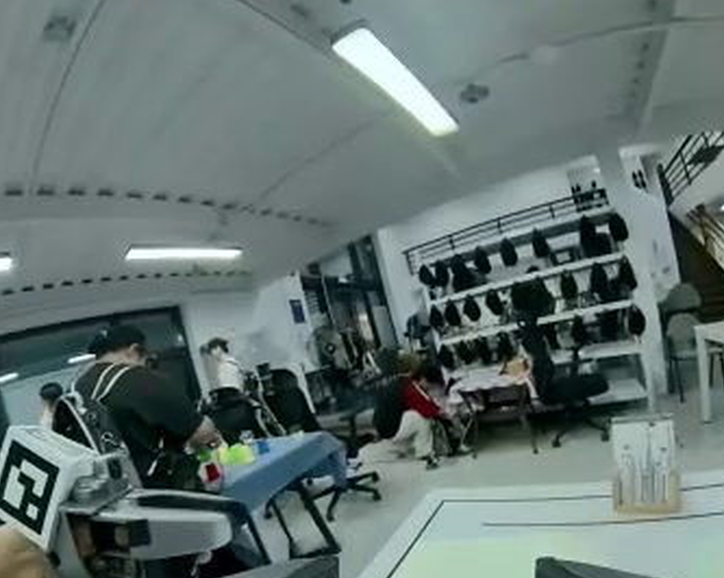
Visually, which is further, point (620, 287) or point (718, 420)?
point (620, 287)

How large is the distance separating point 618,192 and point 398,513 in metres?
3.57

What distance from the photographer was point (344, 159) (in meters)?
3.19

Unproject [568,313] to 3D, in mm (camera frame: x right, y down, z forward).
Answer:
(1759, 127, 2524)

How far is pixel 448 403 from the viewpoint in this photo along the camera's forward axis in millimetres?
2419

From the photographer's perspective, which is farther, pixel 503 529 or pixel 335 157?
pixel 335 157

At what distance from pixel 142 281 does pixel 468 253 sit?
416.4 centimetres

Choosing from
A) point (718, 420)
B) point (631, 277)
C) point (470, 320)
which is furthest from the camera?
point (470, 320)

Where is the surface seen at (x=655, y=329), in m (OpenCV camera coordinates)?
(2.697, 0.185, 2.352)

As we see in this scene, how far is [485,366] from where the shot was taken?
2983 mm

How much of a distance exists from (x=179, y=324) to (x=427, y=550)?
525.5cm

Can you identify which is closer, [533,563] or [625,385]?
[533,563]

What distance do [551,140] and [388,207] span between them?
2.02 m

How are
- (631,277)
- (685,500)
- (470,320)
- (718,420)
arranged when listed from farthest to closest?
(470,320), (631,277), (718,420), (685,500)

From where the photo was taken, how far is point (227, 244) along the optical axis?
13.599 ft

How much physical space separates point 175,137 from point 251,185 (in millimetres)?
979

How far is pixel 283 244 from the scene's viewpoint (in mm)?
4639

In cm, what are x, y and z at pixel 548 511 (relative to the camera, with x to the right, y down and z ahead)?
(28.4, 33.3, 37.2)

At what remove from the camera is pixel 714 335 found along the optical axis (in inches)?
53.85

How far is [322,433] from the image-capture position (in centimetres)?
164.9

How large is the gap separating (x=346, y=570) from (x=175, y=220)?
3151mm

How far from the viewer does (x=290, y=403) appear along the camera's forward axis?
2131 millimetres

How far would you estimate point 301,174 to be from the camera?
10.729 ft
